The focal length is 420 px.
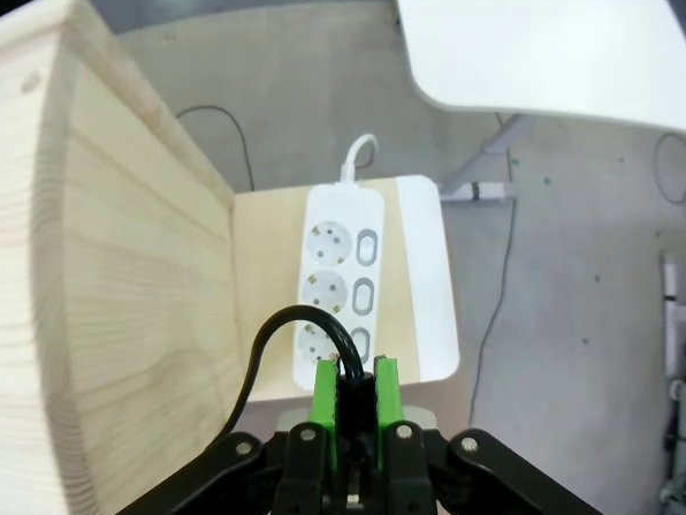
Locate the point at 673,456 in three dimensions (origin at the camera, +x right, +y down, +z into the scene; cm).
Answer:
(152.9, 90.2, 131.9)

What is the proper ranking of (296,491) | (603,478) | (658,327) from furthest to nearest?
1. (658,327)
2. (603,478)
3. (296,491)

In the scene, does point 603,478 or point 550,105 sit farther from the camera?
point 603,478

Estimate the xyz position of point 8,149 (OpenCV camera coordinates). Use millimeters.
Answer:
(-106, -35, 99)

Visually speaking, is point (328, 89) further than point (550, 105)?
Yes

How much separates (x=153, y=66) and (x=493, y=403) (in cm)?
178.6

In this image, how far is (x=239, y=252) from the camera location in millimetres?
389

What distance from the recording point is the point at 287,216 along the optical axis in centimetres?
39.6

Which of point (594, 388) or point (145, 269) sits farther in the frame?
point (594, 388)

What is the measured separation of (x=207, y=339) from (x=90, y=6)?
0.718 feet

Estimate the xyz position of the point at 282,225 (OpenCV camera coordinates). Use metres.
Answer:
(-0.057, -0.031, 0.394)

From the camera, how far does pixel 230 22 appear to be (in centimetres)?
144.9

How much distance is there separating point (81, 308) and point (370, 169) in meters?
1.323

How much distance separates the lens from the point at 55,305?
0.354ft

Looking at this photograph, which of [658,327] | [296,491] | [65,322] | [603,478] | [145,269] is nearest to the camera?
[296,491]

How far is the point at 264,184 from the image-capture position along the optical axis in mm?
1376

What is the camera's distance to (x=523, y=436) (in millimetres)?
1308

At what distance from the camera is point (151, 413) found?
16.7 centimetres

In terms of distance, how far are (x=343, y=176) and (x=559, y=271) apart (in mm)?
1293

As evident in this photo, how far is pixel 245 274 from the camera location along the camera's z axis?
38.6 centimetres

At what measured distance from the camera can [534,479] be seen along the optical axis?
3.14 inches

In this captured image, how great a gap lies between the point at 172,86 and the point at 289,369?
140.7 centimetres

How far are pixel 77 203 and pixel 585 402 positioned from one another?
1675 mm
